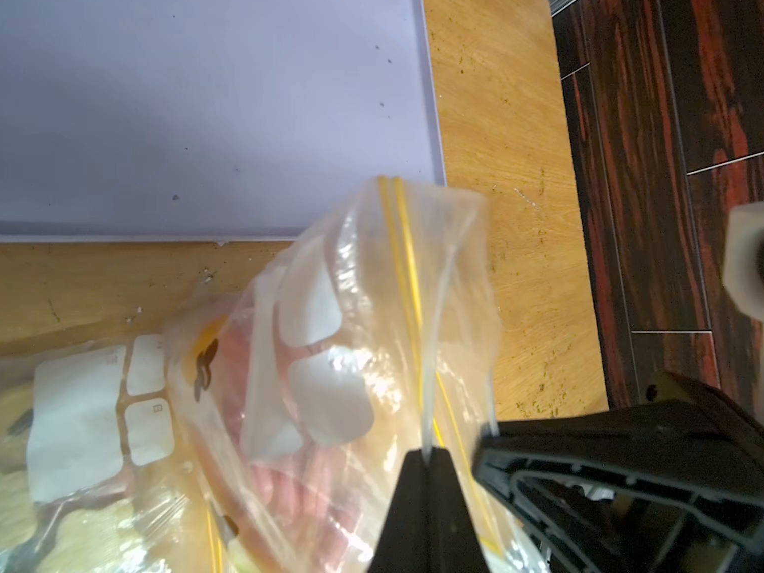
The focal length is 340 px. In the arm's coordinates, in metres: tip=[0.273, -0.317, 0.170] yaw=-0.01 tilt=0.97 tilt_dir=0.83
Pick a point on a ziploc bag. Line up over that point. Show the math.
Ziploc bag: at (62, 481)
Spot straight below the gripper: (239, 402)
Error right in the picture ≈ -0.072 m
Error up in the picture ≈ -0.018 m
Picture right, in the arm's axes = (cos(yaw), sin(yaw)) = (cos(-0.01), sin(-0.01)) = (1.000, -0.010)
Picture up, in the arm's axes = (-sin(yaw), cos(yaw)) = (0.010, 1.000)
Move = error right · picture right + error up · picture up = -0.072 · (1.000, -0.010) + (-0.018) · (0.010, 1.000) = (-0.072, -0.017) m
Goal = tip + move = (0.273, -0.317) + (-0.072, -0.017) = (0.201, -0.334) m
Distance to move = √((-0.072)² + (-0.017)²) = 0.074 m
Already lined up (within 0.02 m)? 0.074 ≥ 0.02, so no
